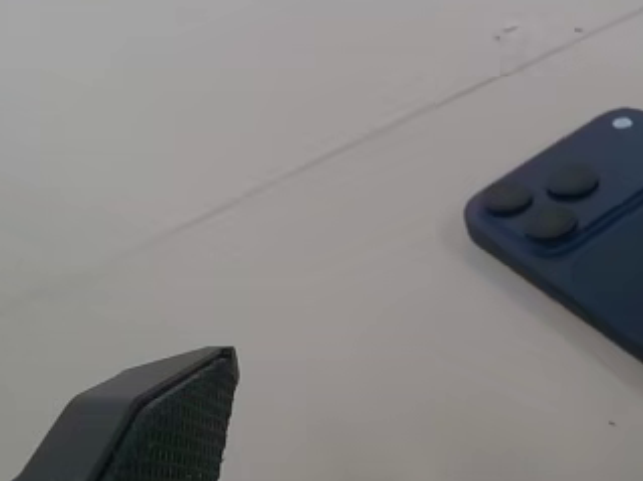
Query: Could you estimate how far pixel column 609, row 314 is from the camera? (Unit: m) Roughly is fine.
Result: About 0.20 m.
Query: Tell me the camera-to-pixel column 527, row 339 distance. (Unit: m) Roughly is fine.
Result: The camera is 0.21 m from pixel column 527, row 339.
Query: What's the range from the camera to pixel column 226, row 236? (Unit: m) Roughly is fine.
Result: The camera is 0.29 m from pixel column 226, row 236.
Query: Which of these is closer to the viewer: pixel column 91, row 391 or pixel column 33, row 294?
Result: Pretty sure it's pixel column 91, row 391.
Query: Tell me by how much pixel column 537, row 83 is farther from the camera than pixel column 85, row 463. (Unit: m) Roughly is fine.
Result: Depth difference is 0.23 m.
